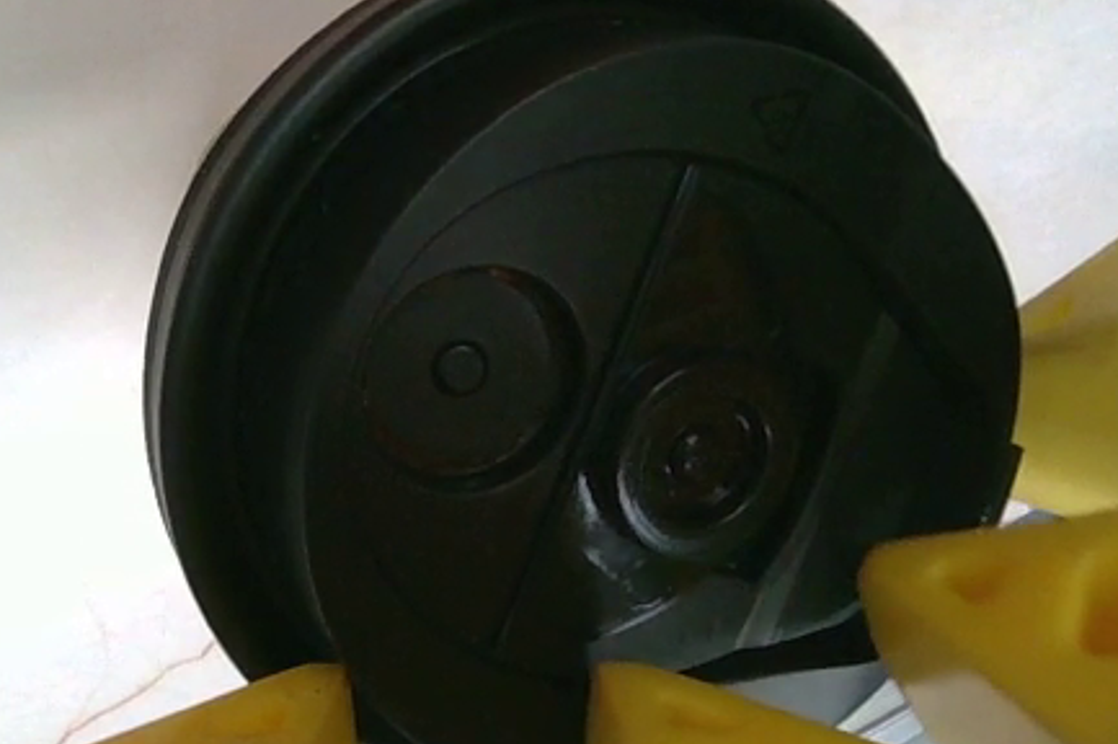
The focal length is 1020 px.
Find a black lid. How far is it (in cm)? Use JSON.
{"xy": [584, 293], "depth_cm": 8.8}
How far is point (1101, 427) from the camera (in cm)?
10.4
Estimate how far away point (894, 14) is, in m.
0.23
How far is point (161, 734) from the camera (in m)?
0.08
